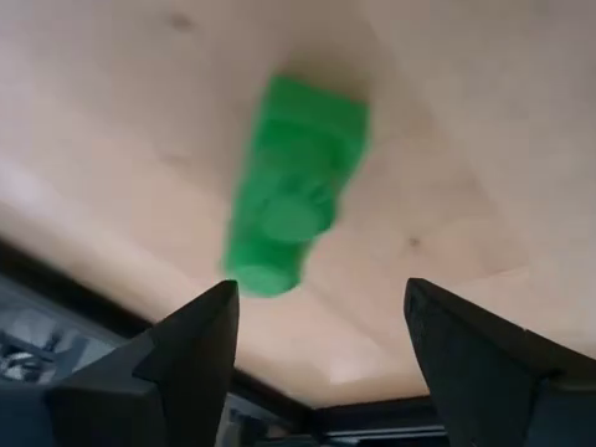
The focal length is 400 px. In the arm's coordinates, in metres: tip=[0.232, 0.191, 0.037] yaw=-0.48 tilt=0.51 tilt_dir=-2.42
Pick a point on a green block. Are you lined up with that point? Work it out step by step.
Green block: at (293, 180)
Where the gripper would land: (349, 189)
Error right in the image: about -0.013 m
Error up in the image: about 0.029 m
Image right, in the arm's axes = (cos(yaw), sin(yaw)) = (cos(-0.48), sin(-0.48)) = (0.887, -0.462)
Image up, in the arm's axes = (-sin(yaw), cos(yaw)) = (0.462, 0.887)
Move = error right * image right + error up * image up = -0.013 * (0.887, -0.462) + 0.029 * (0.462, 0.887) = (0.002, 0.032) m
Target = tip + move = (0.232, 0.191) + (0.002, 0.032) = (0.234, 0.223) m
Distance to move = sqrt(0.002^2 + 0.032^2) = 0.032 m
Lined up (within 0.02 m)? 0.032 >= 0.02, so no
